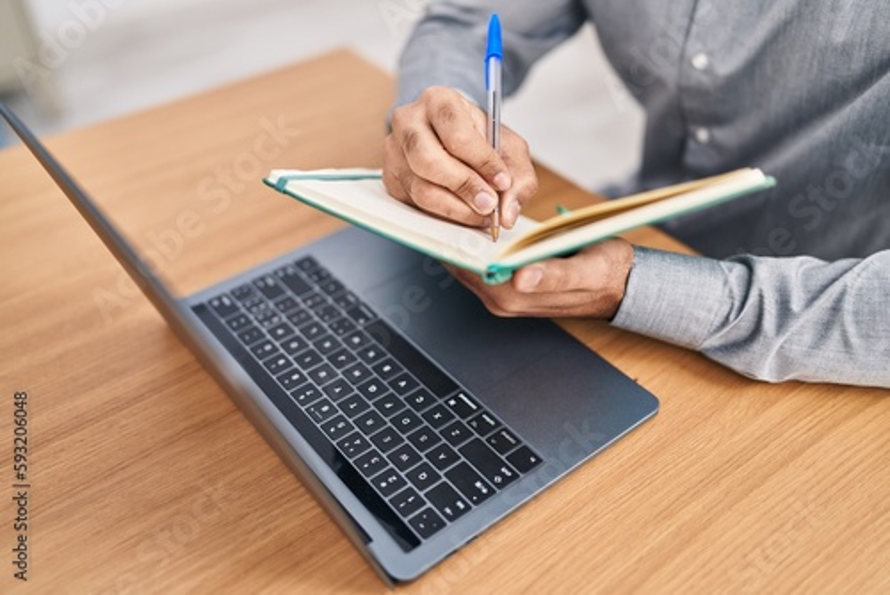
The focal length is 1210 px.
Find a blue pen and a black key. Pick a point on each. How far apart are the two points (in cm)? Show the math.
Blue pen: pixel (493, 100), depth ≈ 68.9 cm
Black key: pixel (412, 358), depth ≈ 70.4 cm
Offset across the image ≈ 15.5 cm
Depth offset = 70.4 − 68.9 = 1.5 cm
Distance = √(offset across the image² + depth offset²) = √(15.5² + 1.5²) = 15.6 cm
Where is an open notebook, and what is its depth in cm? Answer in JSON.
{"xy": [515, 241], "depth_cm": 61.0}
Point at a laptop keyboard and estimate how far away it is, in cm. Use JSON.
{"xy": [369, 399], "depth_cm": 67.7}
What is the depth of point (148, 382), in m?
0.708
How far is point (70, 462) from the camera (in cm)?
66.3
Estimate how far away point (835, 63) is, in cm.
79.9
